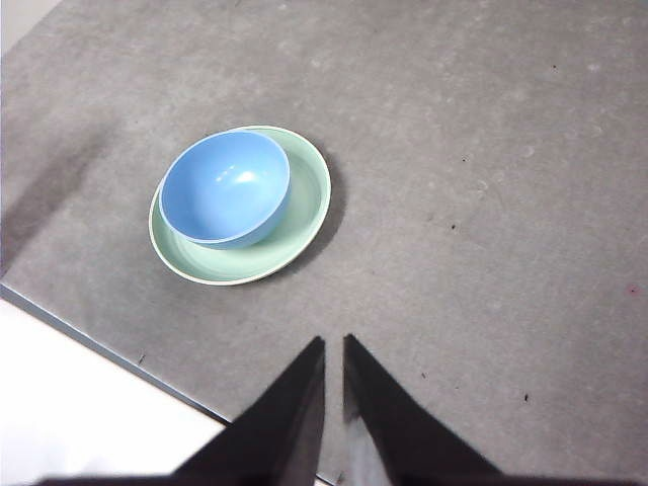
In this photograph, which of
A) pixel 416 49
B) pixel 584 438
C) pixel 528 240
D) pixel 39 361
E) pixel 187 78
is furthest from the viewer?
pixel 187 78

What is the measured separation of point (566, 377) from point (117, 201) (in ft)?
1.65

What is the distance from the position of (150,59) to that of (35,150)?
0.20 metres

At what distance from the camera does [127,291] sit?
0.48 metres

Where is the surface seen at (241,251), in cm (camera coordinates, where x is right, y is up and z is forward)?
(-9.3, -1.0, 47.0)

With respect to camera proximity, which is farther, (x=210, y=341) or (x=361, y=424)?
(x=210, y=341)

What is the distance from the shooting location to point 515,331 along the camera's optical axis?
394 millimetres

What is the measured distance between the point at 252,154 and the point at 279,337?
199 mm

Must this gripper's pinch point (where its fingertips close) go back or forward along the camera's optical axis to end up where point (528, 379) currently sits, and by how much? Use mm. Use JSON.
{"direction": "forward", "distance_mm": 252}

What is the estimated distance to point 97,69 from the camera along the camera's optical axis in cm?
67.6

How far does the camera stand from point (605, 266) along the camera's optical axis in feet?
1.33

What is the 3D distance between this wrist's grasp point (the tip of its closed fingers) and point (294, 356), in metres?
0.31

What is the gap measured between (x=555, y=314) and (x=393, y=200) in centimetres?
18.5

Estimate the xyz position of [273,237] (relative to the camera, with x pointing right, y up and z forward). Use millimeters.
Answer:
(-61, 4, 475)

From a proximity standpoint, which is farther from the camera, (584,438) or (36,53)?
(36,53)

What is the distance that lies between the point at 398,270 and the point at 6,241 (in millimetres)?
467

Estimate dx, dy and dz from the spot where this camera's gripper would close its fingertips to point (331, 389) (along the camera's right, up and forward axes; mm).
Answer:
(-1, -99, 275)

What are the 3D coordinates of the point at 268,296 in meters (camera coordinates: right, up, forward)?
(-0.063, -0.054, 0.451)

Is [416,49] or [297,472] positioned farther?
[416,49]

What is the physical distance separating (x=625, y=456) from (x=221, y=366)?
336 millimetres

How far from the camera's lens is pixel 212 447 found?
7.3cm

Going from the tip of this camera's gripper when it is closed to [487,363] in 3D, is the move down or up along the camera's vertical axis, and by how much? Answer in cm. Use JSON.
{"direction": "down", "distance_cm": 7.4}

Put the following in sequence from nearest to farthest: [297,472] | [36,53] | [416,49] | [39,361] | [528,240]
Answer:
[297,472] < [528,240] < [39,361] < [416,49] < [36,53]

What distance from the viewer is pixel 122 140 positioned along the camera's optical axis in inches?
23.41

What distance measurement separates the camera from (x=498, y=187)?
46.3cm

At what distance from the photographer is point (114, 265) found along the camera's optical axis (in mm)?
503

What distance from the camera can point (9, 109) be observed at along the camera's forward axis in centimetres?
66.8
